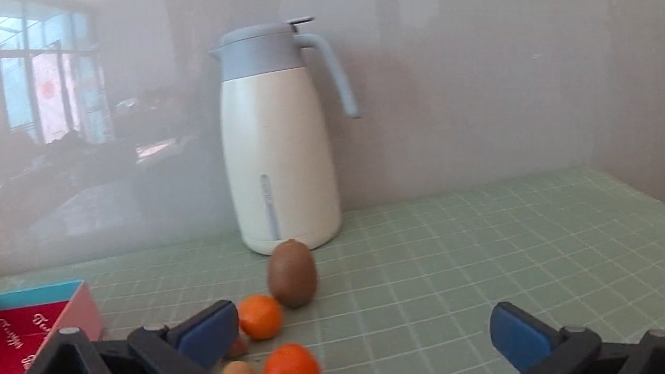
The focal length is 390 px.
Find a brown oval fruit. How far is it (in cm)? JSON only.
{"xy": [291, 267], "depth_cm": 33.0}
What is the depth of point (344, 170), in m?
0.553
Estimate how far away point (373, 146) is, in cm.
55.1
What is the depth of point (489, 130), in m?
0.573
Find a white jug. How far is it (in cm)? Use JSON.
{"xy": [276, 150], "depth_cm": 40.8}
